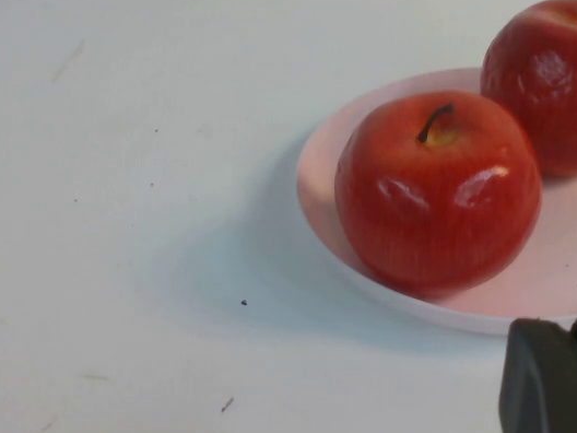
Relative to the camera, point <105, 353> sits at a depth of 11 inches.
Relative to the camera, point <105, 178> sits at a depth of 15 inches.
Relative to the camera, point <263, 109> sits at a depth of 16 inches.
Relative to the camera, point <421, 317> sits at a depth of 11 inches.
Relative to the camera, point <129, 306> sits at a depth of 12 inches.
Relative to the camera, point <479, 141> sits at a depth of 9 inches.
